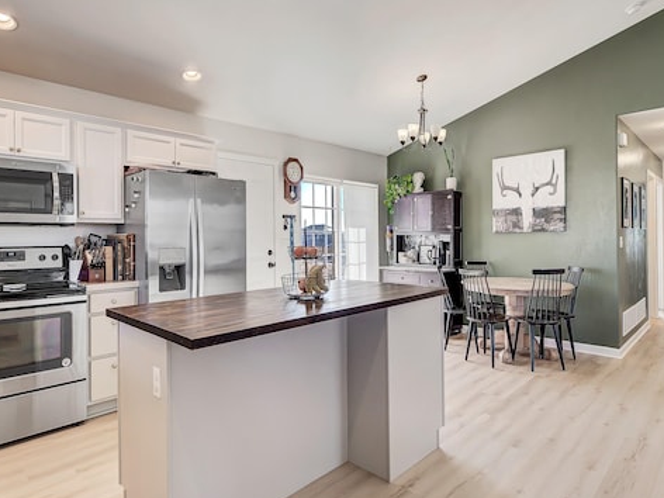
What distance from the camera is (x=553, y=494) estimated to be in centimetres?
213

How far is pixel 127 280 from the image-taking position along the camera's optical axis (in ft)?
11.5

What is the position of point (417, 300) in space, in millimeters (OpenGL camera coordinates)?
(479, -288, -2418)

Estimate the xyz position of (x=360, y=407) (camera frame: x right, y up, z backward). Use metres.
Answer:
(0.17, -0.89, -2.44)

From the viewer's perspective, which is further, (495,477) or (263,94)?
(263,94)

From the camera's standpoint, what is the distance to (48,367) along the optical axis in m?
2.97

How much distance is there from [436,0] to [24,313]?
12.1 feet

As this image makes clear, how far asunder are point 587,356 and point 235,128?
14.9 feet

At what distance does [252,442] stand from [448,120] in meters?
5.00

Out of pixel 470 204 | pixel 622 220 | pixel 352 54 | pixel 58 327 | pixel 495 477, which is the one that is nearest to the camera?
pixel 495 477

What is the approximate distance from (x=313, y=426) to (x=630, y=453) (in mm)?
1904

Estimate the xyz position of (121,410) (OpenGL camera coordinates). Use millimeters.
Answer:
(-981, -755, -2052)

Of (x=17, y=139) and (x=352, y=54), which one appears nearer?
(x=17, y=139)

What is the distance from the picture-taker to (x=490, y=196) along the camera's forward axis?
18.1 feet

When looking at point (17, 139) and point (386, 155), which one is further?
point (386, 155)

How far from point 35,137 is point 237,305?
223 centimetres

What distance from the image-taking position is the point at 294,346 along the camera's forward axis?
2234 millimetres

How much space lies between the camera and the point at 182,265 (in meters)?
3.61

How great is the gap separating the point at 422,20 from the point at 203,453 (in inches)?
137

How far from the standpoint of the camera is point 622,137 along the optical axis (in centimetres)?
471

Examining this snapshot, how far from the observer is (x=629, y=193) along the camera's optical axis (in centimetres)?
499

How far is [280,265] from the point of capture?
5082mm

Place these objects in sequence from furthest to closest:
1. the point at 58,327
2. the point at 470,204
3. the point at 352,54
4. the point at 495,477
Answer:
the point at 470,204, the point at 352,54, the point at 58,327, the point at 495,477
